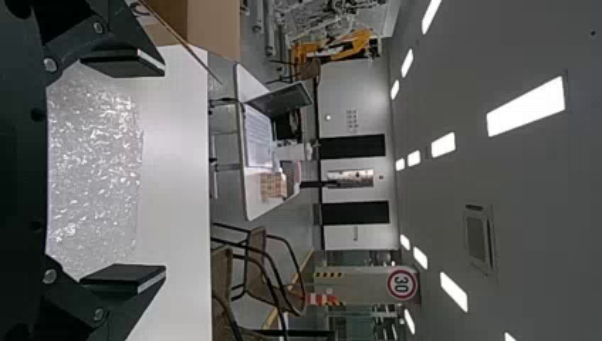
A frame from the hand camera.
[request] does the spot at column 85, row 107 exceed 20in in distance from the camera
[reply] No.
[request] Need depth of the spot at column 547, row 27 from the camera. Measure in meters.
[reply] 2.431m.
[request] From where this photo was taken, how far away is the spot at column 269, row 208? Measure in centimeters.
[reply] 144.4cm.
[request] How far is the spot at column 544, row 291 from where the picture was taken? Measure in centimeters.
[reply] 264.9cm.
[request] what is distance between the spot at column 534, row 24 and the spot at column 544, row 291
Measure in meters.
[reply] 2.296m.
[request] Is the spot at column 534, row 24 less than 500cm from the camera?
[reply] Yes.
